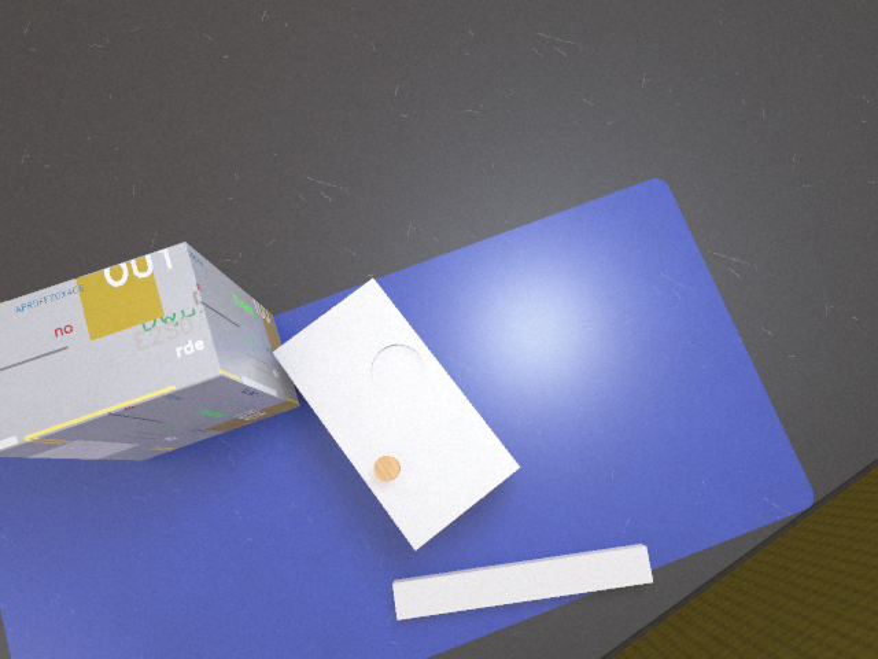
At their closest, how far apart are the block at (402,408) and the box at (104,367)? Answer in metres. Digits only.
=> 0.005
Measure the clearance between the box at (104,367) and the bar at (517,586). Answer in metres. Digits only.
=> 0.140
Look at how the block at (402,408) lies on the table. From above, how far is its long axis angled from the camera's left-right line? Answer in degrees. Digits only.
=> 53
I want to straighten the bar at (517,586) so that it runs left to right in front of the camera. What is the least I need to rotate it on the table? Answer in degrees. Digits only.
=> 8
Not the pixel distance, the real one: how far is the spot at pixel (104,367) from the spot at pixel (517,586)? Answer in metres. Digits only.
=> 0.292
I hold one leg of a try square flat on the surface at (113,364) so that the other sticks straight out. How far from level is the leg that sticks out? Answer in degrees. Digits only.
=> 90
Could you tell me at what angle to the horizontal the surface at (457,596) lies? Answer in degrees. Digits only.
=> 0
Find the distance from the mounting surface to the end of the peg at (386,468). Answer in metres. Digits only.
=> 0.011
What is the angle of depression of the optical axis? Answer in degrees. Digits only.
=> 78
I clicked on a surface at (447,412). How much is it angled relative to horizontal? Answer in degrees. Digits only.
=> 0
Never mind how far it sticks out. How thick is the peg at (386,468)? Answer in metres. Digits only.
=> 0.015
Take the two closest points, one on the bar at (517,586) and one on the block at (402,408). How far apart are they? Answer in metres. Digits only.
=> 0.024
